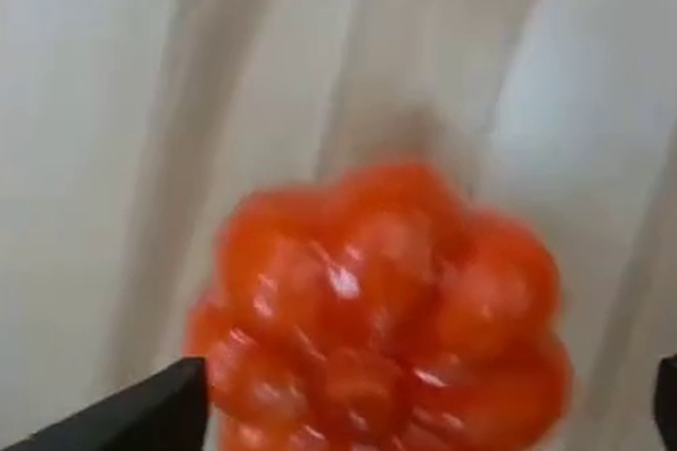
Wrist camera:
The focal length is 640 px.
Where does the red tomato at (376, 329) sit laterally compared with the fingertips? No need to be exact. Looks like 0.01m to the left.
